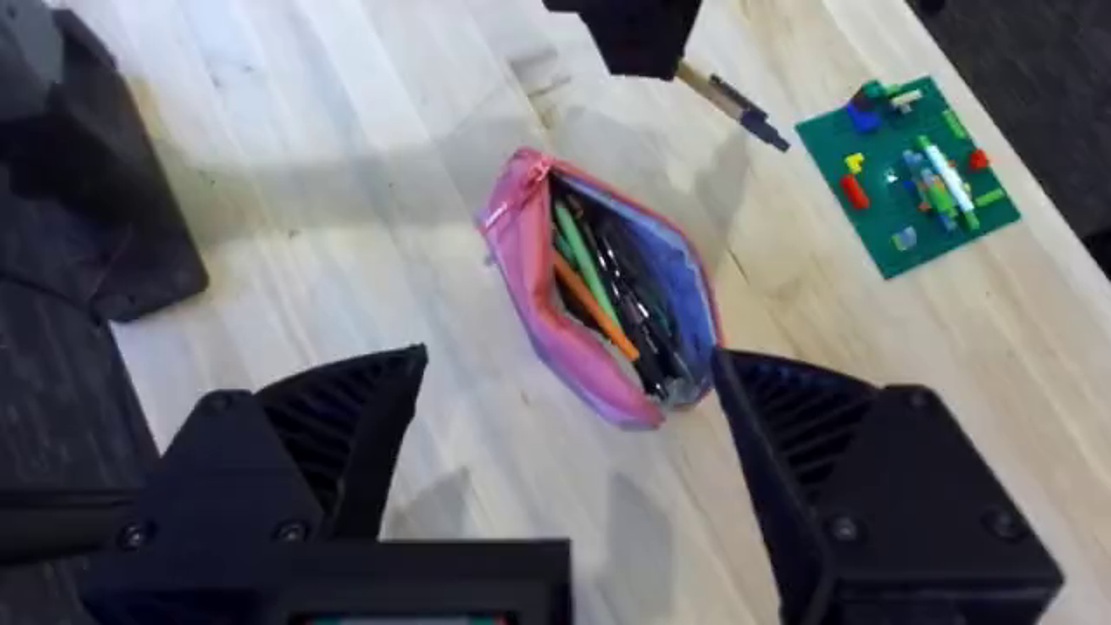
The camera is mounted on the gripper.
How much length does the pink bag at (514, 219) have (metres)? Format: JSON
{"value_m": 0.216}
The orange pen at (565, 271) and the green board at (830, 138): which one is nearer to the camera? Format: JSON
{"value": "orange pen"}
is the pink bag at (514, 219) thinner than 0.063 m across
Format: JSON
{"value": false}
